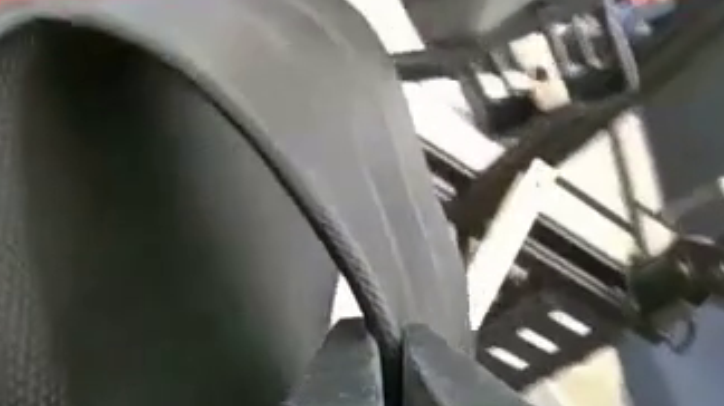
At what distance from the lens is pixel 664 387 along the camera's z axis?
1.34 meters

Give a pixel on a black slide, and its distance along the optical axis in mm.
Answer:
[77, 259], 129 mm

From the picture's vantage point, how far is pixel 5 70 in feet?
0.36

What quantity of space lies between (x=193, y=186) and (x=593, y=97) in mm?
159

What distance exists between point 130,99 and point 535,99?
163 millimetres

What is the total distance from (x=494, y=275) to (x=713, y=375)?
1.07 m

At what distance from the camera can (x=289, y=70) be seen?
119 mm

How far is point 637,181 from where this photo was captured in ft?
10.27

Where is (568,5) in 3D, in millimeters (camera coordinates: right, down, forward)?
(67, -64, 239)

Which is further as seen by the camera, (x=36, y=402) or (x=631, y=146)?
(x=631, y=146)

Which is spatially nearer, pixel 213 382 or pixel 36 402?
pixel 36 402

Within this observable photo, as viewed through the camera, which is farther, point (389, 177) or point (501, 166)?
point (501, 166)

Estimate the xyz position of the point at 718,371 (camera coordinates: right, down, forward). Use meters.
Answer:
(0.724, 0.345, 1.494)

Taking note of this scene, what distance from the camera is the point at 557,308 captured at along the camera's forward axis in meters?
0.76

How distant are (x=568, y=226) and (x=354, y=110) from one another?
694 mm

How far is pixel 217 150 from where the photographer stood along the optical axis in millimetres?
157

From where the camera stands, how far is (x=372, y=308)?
0.334 feet

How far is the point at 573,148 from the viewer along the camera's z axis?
61.7cm
